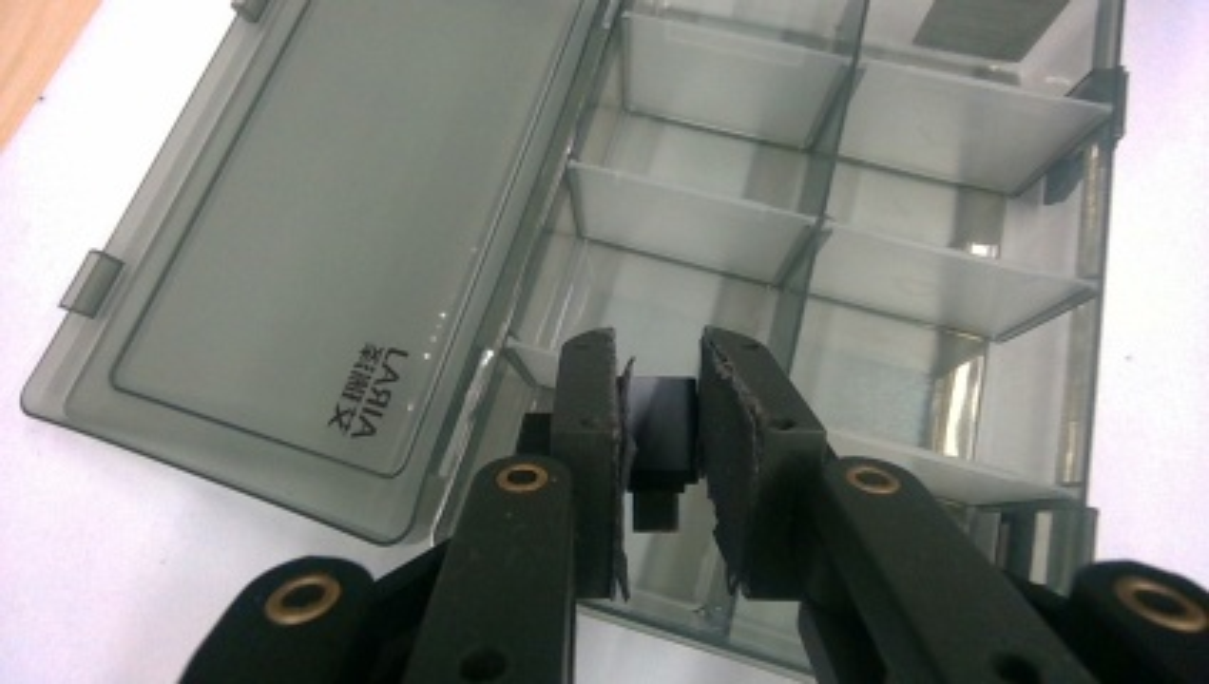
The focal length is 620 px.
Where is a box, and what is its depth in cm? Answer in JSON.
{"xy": [916, 272], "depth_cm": 15.5}
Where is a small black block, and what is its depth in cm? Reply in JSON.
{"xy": [657, 440], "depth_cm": 8.8}
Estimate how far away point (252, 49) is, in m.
0.22
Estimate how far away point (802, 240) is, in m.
0.16
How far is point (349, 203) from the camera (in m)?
0.20
